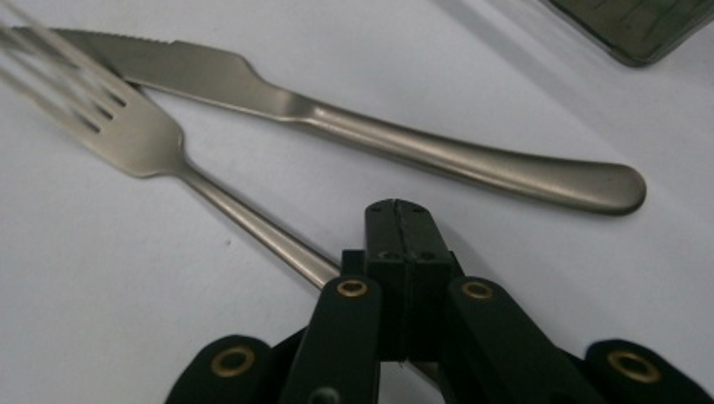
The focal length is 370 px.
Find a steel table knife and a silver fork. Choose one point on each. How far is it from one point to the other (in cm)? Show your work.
Steel table knife: pixel (197, 71), depth ~ 12.4 cm
Silver fork: pixel (108, 115), depth ~ 12.0 cm
Offset across the image ~ 3.2 cm
Depth offset = 12.4 - 12.0 = 0.4 cm
Total distance = sqrt(offset across the image**2 + depth offset**2) = sqrt(3.2**2 + 0.4**2) = 3.2 cm
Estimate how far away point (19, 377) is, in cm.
9.9
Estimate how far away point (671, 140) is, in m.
0.121
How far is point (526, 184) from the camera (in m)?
0.114
